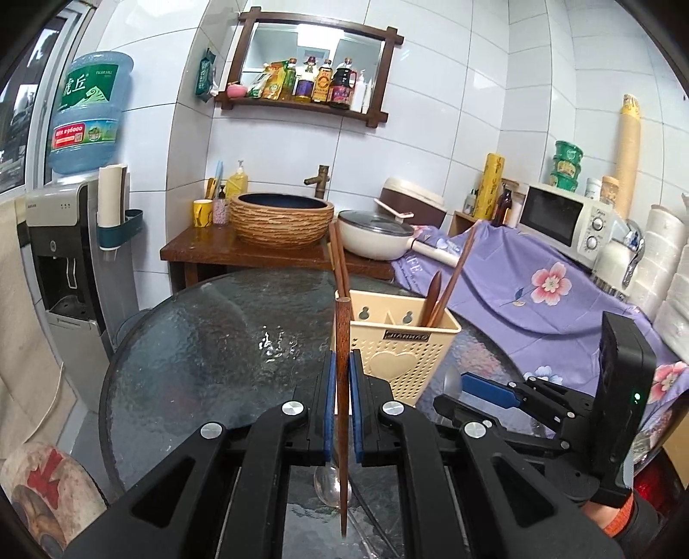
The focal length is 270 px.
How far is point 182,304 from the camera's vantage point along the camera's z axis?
0.477 m

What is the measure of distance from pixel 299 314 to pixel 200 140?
886 mm

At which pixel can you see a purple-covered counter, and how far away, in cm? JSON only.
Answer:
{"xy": [538, 284], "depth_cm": 74.2}

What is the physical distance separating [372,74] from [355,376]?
4.381 feet

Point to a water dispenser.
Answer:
(60,258)

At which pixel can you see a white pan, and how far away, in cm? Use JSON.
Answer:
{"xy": [379, 237], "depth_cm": 83.2}

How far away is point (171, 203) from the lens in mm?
733

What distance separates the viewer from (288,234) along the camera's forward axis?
809mm

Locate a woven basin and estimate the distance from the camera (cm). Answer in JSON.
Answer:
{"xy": [280, 224], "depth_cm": 77.6}

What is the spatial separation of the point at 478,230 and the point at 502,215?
13.8 cm

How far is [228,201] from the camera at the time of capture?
3.172 ft

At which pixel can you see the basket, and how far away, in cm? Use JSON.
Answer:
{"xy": [401, 348], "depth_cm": 28.0}

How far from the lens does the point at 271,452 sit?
0.061 m

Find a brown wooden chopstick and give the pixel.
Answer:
[342, 336]

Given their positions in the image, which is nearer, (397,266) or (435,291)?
(435,291)

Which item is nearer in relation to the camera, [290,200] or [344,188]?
[290,200]

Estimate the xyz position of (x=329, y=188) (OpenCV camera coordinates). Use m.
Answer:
(-0.069, -0.469, 1.162)

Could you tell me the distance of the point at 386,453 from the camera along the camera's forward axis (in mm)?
66

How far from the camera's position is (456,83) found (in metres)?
0.971

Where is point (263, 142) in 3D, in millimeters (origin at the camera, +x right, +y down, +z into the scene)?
(-359, -653, 1005)

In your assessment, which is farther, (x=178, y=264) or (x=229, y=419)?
(x=178, y=264)

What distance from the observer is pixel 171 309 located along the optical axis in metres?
0.452

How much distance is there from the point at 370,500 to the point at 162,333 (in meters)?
0.419
